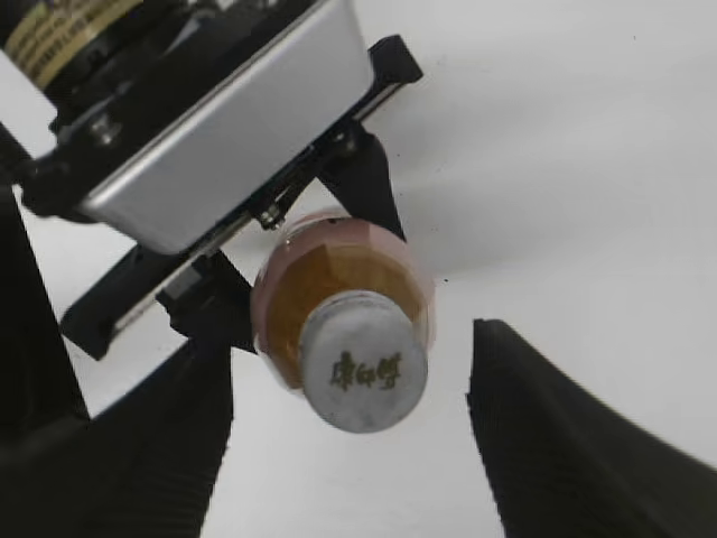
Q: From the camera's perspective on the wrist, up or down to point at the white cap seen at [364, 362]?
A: It has to go up to point at the white cap seen at [364, 362].
